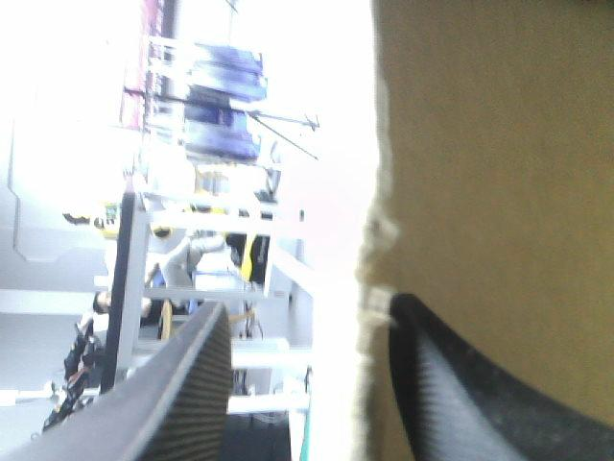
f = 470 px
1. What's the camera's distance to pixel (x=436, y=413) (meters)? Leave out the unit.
0.084
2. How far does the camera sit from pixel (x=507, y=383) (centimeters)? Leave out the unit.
7.7
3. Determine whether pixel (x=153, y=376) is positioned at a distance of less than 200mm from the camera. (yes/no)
yes
